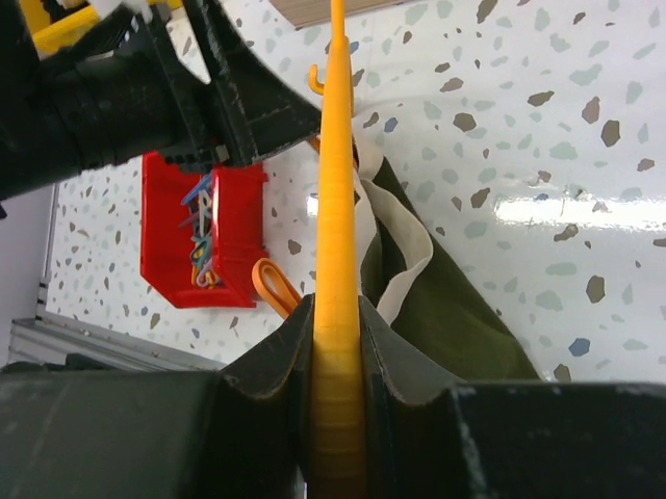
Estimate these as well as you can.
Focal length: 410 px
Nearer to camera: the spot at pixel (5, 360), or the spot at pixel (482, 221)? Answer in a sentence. It's the spot at pixel (482, 221).
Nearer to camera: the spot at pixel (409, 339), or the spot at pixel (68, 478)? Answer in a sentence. It's the spot at pixel (68, 478).
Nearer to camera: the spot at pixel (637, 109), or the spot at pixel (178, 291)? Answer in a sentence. It's the spot at pixel (637, 109).
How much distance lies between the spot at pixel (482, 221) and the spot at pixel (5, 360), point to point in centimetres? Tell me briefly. About 83.8 cm.
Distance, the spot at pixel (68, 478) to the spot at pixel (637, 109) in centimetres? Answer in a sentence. It comes to 38.6 cm.
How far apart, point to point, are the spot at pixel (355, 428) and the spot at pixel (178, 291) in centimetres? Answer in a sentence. I get 43.2 cm.
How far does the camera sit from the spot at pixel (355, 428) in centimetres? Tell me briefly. Looks like 8.5 cm.
